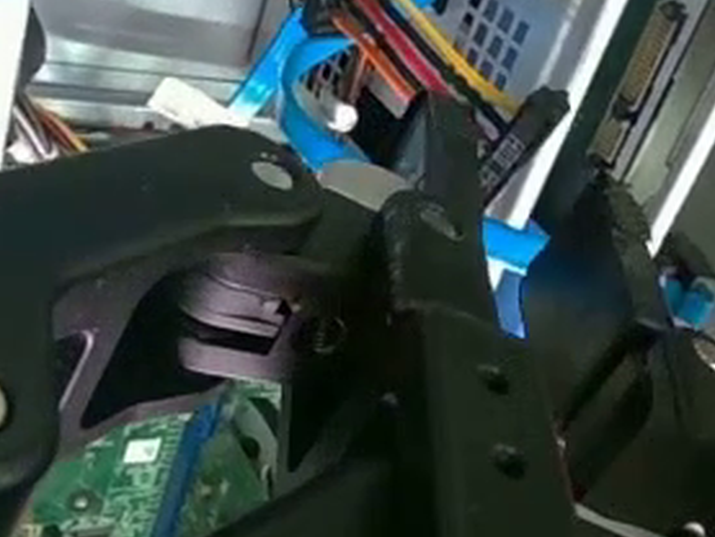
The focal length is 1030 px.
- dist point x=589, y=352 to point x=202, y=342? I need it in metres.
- As the crow flies, point x=589, y=352 to point x=202, y=342 is 0.051 m.
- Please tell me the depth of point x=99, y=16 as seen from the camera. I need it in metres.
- From where the picture was taken, point x=99, y=16 is about 0.316 m away.
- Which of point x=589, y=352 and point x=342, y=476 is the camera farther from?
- Seen from the camera, of point x=589, y=352 and point x=342, y=476 the further one is point x=589, y=352.
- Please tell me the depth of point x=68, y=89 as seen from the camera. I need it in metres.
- From the viewpoint of this photo, point x=68, y=89 is 0.325 m away.
